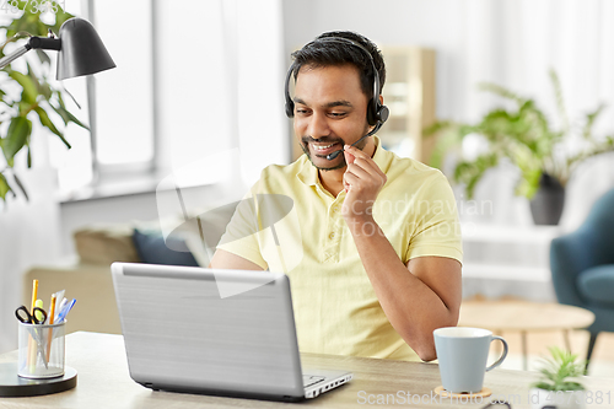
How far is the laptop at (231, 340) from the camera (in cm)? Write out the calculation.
Edge pixels: (126, 359), (352, 375)
Real size across the line of sight ≈ 35.4 cm
Size in the image = √((352 - 126)² + (375 - 359)²) = 227 px
Focal length ≈ 1910 px
Distance from the camera = focal length · real size / size in the image = 1910 · 35.4 / 227 = 297.9 cm
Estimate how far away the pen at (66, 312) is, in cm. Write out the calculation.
Edge pixels: (73, 298), (57, 323)
Real size across the line of sight ≈ 4.9 cm
Size in the image = √((73 - 57)² + (323 - 298)²) = 30 px
Distance from the camera = focal length · real size / size in the image = 1910 · 4.9 / 30 = 312.0 cm
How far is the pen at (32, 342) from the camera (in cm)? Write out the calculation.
Edge pixels: (36, 279), (30, 372)
Real size across the line of sight ≈ 15.2 cm
Size in the image = √((36 - 30)² + (372 - 279)²) = 93 px
Distance from the camera = focal length · real size / size in the image = 1910 · 15.2 / 93 = 312.2 cm
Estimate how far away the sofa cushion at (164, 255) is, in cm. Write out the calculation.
Edge pixels: (133, 230), (199, 266)
Real size across the line of sight ≈ 23.7 cm
Size in the image = √((199 - 133)² + (266 - 230)²) = 75 px
Distance from the camera = focal length · real size / size in the image = 1910 · 23.7 / 75 = 603.6 cm
